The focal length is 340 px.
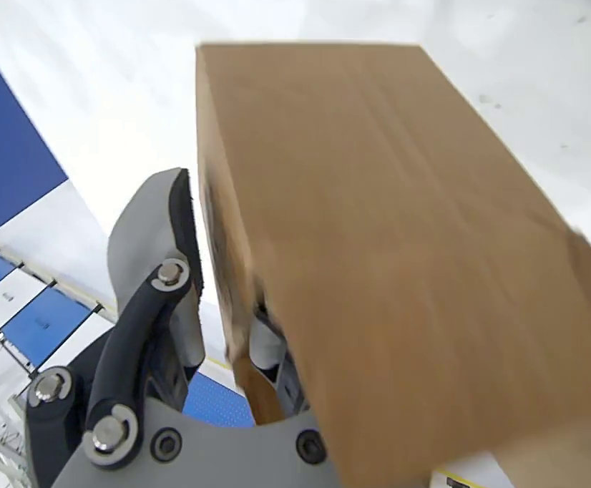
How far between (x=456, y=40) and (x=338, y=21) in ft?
0.220

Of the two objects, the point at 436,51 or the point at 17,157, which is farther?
the point at 17,157

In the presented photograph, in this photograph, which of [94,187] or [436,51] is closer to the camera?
[436,51]

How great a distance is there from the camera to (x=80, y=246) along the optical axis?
3146 mm

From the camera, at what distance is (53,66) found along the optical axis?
0.348 meters

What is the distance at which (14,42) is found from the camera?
0.349 m

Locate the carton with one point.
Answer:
(380, 250)

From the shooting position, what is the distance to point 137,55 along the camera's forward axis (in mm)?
286

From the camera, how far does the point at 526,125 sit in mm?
203

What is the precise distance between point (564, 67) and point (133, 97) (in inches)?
13.69

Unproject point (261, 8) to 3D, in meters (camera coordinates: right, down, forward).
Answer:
(-0.021, -0.158, 0.213)

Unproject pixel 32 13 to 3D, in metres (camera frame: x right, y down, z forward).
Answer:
(-0.287, -0.253, 0.304)

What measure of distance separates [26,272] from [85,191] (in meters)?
6.121

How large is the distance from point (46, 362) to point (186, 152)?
484.8 centimetres

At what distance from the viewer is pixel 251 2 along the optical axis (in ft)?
0.698

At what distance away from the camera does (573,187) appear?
215 mm

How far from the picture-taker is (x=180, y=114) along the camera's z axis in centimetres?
31.5

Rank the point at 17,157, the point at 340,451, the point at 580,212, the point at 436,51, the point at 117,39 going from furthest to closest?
the point at 17,157 → the point at 117,39 → the point at 580,212 → the point at 436,51 → the point at 340,451
